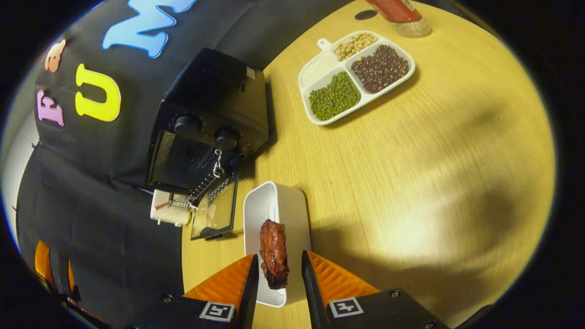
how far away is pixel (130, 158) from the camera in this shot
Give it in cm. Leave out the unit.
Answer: 64.5
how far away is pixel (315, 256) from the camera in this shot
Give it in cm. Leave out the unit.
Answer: 12.7
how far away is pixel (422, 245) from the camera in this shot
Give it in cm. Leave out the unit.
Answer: 10.5
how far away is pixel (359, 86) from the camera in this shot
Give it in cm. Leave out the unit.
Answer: 18.0
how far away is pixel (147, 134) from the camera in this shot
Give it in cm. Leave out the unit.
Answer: 61.0
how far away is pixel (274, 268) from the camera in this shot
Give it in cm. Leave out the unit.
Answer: 10.2
